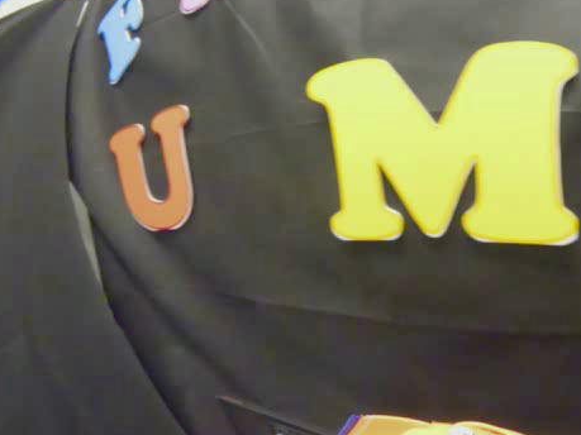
How much distance separates the camera from the surface at 298,232? A rough figure will do.
69 centimeters.

Distance of the surface at 498,282 from the lens? A rough figure will do.
50 centimeters.

Is the surface at 189,58 further away from the camera than the black cloth wall at 534,357? True or false?
True.

Is the surface at 137,376 nearer than 60 centimeters to the camera or not? True or false?
False.

